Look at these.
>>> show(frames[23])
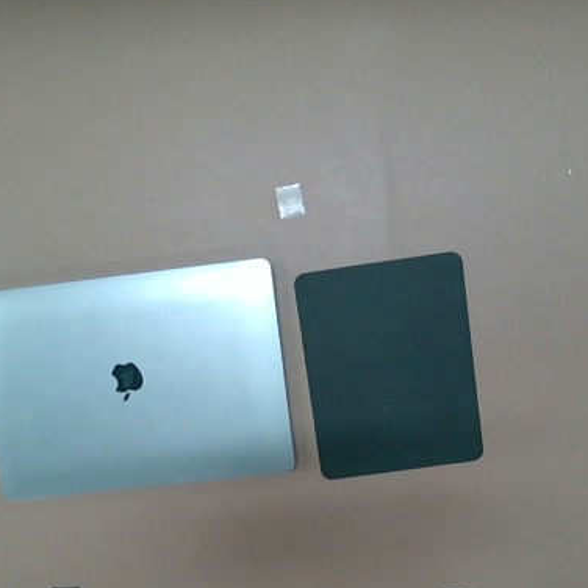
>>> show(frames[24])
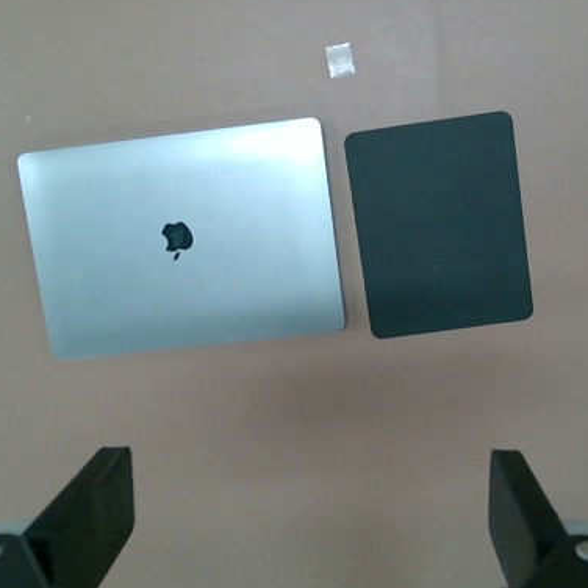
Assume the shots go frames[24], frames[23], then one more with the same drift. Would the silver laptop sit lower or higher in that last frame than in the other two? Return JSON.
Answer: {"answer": "lower"}
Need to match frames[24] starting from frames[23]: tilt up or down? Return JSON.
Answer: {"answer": "down"}
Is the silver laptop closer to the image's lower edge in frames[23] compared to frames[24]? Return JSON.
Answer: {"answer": "yes"}
